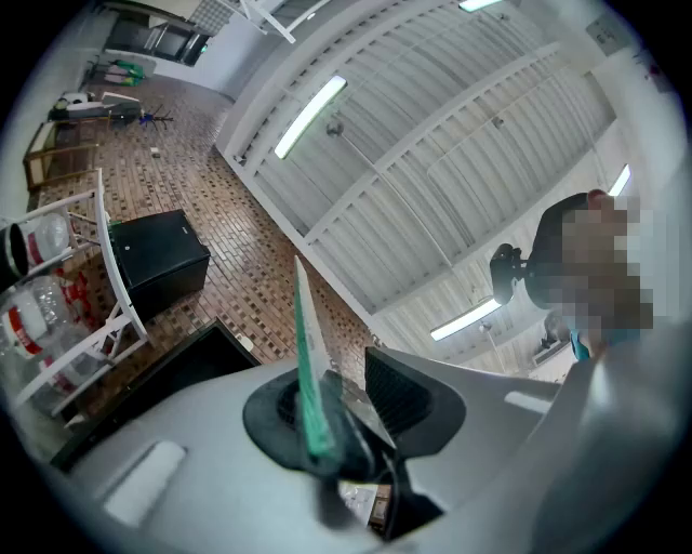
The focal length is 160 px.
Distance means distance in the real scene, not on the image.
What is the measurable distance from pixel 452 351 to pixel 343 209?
3.059 metres

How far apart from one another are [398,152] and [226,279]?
84.55 inches

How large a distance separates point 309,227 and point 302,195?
49.1 cm

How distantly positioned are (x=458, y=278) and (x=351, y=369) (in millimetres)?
1671

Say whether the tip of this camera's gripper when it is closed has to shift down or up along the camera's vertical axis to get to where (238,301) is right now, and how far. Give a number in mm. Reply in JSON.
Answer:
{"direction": "down", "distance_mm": 165}

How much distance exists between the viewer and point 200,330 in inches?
21.48

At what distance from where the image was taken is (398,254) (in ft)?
7.084

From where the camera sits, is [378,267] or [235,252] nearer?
[235,252]

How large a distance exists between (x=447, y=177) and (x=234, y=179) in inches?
109.02

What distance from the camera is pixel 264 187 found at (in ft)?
7.569

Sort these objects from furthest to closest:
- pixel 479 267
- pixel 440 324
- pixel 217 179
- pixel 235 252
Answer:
pixel 440 324, pixel 479 267, pixel 217 179, pixel 235 252

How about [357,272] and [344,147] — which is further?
[357,272]

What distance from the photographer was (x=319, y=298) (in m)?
1.830

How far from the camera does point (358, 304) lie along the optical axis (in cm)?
232.8

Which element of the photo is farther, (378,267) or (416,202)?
(378,267)

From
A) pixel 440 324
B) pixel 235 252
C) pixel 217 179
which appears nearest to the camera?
pixel 235 252

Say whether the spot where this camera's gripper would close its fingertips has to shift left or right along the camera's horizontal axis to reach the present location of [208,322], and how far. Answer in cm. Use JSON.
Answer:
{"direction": "left", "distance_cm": 63.9}

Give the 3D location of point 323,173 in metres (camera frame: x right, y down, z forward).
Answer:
(-0.319, -1.342, 1.992)

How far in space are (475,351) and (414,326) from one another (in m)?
1.356

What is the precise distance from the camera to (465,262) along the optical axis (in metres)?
1.811

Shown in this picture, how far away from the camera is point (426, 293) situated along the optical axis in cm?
225.8

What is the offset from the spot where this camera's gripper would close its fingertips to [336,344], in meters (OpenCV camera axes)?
(-0.119, 0.689, 1.498)

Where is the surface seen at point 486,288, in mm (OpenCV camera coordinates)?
(2021, 223, 1962)

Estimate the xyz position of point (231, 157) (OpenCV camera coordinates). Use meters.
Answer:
(-1.877, -1.882, 1.988)

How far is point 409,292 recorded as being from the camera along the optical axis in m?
2.208

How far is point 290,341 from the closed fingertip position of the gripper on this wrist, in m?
1.356

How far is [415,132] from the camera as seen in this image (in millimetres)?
1416
